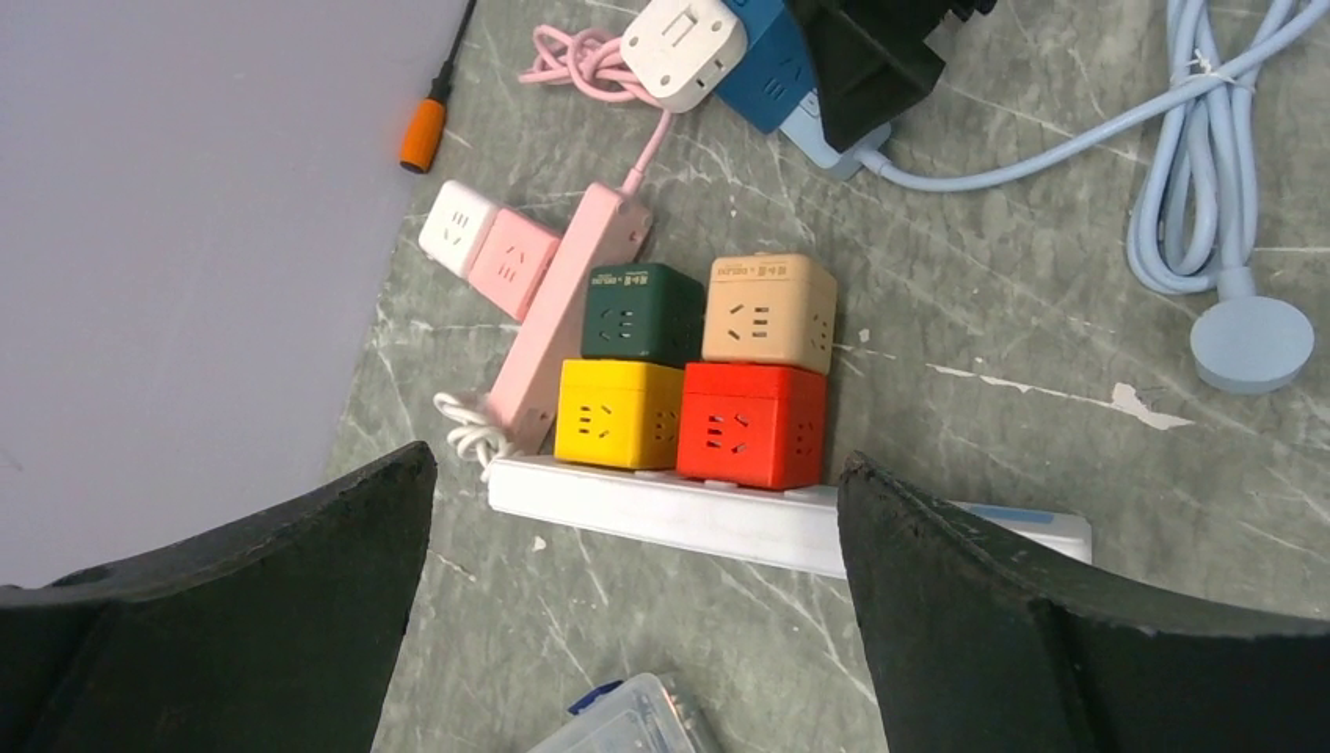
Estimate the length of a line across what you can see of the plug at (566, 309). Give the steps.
True span: about 17.2 cm
Endpoints: (506, 432), (624, 195)
Span in the image = sqrt((624 - 506)^2 + (432 - 195)^2) = 265 px
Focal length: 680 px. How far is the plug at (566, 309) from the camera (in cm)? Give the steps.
Depth = focal length * true span / span in the image = 680 * 17.2 / 265 = 44.1 cm
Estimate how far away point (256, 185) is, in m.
0.522
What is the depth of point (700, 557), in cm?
40.5
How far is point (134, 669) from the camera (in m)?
0.064
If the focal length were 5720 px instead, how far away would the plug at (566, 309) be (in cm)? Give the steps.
Depth = focal length * true span / span in the image = 5720 * 17.2 / 265 = 371.3 cm
